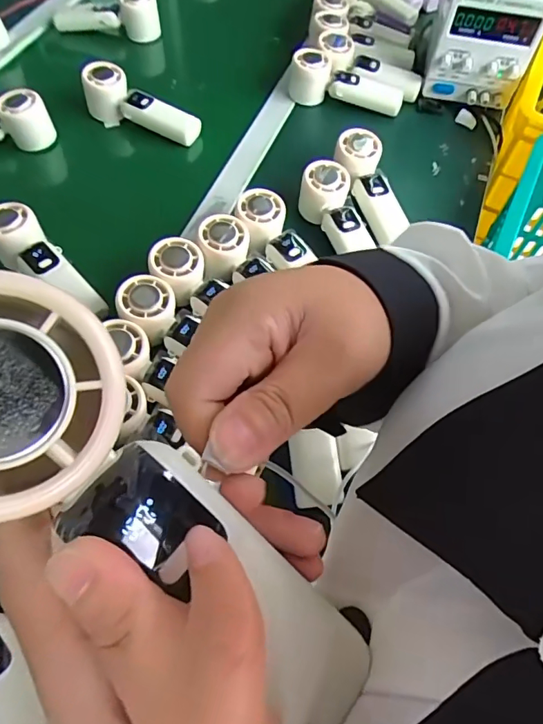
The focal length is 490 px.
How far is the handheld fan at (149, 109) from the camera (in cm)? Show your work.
Opposite edges: (81, 71), (193, 144)
Physical size ≈ 18.3 cm
Size in the image = √((193 − 81)² + (144 − 71)²) = 134 px
Depth = focal length × physical size ÷ size in the image = 490 × 18.3 ÷ 134 = 66.9 cm
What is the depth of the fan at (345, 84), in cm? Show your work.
Opposite edges: (288, 81), (403, 96)
Physical size ≈ 16.9 cm
Size in the image = √((403 − 288)² + (96 − 81)²) = 116 px
Depth = focal length × physical size ÷ size in the image = 490 × 16.9 ÷ 116 = 71.4 cm
